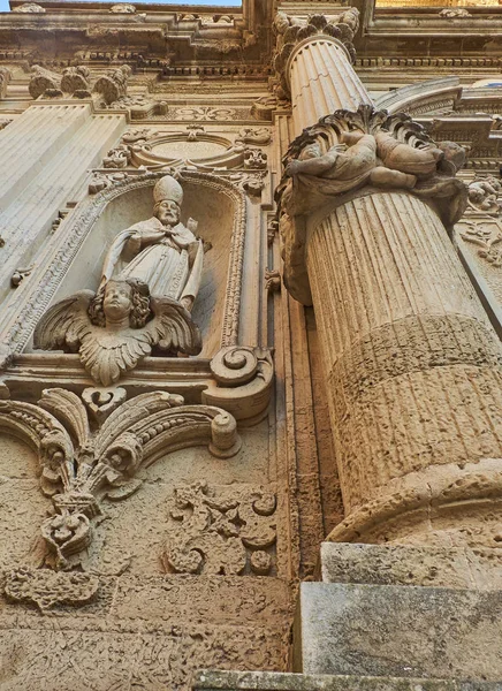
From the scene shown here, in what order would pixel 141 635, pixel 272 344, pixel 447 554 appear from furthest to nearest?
pixel 272 344, pixel 141 635, pixel 447 554

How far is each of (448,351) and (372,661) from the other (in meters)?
1.25

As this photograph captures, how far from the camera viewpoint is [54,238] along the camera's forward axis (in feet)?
16.3

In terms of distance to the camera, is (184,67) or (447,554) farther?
(184,67)

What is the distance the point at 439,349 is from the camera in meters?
2.22

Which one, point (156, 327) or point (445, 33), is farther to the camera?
point (445, 33)

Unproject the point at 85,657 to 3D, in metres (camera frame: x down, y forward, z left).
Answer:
(1.03, 1.98, 0.55)

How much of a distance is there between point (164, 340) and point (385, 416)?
1813 mm

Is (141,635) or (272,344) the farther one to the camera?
(272,344)

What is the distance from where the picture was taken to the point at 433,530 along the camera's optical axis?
1.71 meters

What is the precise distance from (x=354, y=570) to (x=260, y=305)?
2.81m

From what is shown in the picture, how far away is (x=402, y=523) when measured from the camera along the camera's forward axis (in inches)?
69.6

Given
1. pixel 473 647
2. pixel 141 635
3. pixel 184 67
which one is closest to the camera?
pixel 473 647

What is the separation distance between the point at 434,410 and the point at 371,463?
0.28m

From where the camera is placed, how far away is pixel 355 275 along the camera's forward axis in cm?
278

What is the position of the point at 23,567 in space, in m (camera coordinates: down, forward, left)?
(0.87, 2.34, 0.89)

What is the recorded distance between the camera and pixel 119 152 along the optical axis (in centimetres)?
692

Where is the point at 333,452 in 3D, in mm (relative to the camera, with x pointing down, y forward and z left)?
(502, 2832, -388)

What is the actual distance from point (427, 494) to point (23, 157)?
5516mm

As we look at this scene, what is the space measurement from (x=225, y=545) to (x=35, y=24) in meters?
10.2

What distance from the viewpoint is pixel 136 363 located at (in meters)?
3.33

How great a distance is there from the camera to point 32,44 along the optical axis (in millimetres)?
9945

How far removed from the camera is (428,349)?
2.23 m
